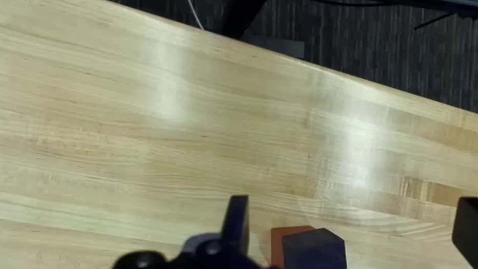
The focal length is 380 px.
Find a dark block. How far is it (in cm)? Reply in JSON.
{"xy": [314, 247], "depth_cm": 36.2}
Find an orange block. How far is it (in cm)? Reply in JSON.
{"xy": [279, 232], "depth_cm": 43.3}
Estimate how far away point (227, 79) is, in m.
0.418
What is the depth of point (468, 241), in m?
0.148
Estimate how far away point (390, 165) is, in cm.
47.8
